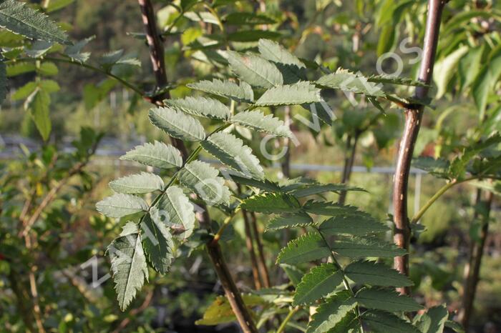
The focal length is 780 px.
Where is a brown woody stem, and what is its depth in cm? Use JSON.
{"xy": [475, 260], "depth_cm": 83.6}
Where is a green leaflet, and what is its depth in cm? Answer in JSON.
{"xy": [127, 264], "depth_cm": 43.4}
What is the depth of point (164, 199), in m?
0.45
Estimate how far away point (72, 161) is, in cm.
90.6
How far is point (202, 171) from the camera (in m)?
0.45
